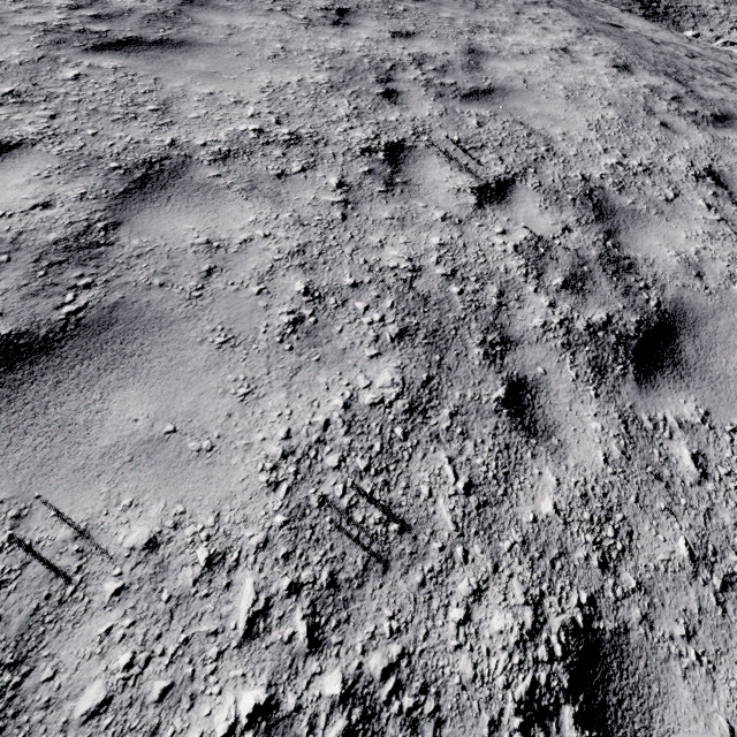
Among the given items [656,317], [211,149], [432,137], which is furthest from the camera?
[432,137]

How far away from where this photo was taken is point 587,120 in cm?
496

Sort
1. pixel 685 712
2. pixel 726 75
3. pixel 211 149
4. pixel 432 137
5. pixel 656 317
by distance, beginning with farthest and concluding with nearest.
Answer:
1. pixel 726 75
2. pixel 432 137
3. pixel 211 149
4. pixel 656 317
5. pixel 685 712

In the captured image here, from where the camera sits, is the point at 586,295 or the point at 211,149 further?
the point at 211,149

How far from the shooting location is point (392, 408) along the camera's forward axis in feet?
6.82

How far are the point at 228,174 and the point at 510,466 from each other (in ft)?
9.91

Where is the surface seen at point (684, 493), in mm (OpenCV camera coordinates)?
(1788, 707, 2084)

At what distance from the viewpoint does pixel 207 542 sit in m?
1.57

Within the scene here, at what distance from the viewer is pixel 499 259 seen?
2.99 meters

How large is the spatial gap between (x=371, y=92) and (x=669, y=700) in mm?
5542

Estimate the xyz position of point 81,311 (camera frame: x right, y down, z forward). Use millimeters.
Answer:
(-1620, -321, 2078)

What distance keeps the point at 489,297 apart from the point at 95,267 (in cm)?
262

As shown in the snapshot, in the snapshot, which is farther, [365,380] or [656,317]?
[656,317]

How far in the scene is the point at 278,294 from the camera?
7.86 feet

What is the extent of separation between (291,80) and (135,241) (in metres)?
3.04

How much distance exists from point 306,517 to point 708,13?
82.1 meters

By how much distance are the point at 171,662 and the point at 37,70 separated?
15.9 ft

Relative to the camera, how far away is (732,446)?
2324 millimetres

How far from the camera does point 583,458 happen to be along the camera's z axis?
2104 mm

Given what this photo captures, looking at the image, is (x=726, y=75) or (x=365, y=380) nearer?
(x=365, y=380)

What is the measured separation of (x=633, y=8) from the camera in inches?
1781

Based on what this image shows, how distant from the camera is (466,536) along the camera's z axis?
1.77m

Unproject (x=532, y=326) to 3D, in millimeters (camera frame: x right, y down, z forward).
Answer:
(1172, -300, 2633)
